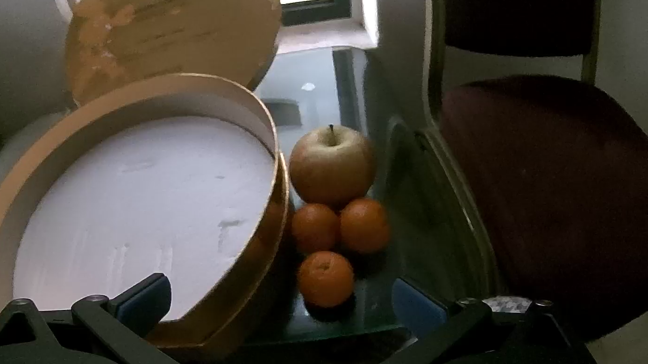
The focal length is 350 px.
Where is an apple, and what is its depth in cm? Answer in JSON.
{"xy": [332, 160], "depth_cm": 29.0}
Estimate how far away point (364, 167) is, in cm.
29.5
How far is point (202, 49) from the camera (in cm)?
41.5
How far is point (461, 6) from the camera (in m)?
0.380
